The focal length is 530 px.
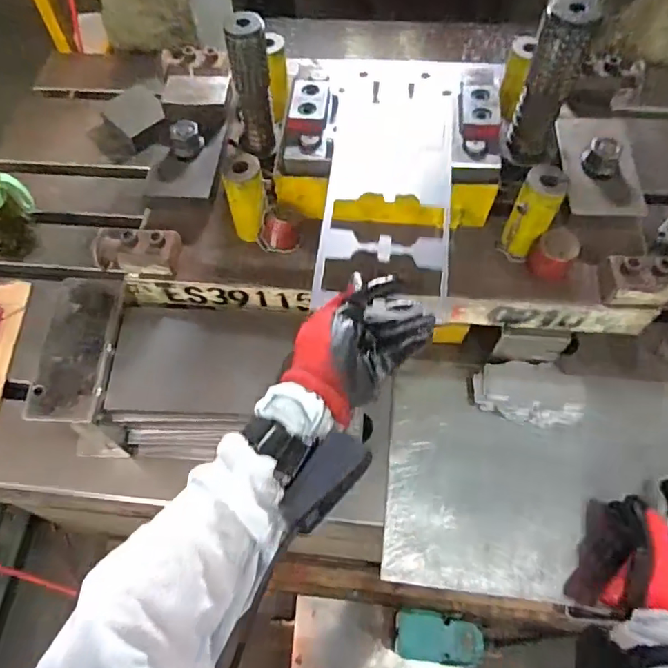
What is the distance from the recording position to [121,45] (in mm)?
1017

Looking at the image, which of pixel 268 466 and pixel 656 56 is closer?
pixel 268 466

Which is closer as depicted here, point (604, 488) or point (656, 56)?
point (604, 488)

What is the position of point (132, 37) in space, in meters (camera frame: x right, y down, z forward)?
(-0.387, -0.570, 1.009)

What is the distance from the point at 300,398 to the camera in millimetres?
387

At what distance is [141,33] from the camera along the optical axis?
1001 millimetres

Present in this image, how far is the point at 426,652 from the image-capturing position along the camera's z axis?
114.0 cm

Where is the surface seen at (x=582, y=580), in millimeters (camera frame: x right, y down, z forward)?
(251, 250, 551)

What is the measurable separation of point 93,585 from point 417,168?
45.1 centimetres

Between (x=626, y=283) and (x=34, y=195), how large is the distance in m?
0.76

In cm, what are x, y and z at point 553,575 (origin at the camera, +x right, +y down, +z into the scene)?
(22.8, 25.2, 56.4)

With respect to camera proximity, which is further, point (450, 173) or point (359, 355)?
point (450, 173)

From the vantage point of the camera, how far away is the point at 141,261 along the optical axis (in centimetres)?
57.0

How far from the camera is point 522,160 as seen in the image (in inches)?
23.50

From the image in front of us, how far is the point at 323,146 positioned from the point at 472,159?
0.499 feet

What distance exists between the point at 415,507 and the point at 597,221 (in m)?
0.38

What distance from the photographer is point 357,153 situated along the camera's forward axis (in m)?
0.55

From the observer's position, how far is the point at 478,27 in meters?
1.46

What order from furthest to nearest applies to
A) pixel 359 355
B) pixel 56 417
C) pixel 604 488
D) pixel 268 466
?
pixel 604 488, pixel 56 417, pixel 359 355, pixel 268 466

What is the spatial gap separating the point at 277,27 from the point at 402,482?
1.28m

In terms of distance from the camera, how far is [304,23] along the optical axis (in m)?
1.44

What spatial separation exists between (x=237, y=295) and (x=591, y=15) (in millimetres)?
423

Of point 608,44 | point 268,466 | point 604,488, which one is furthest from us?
point 608,44
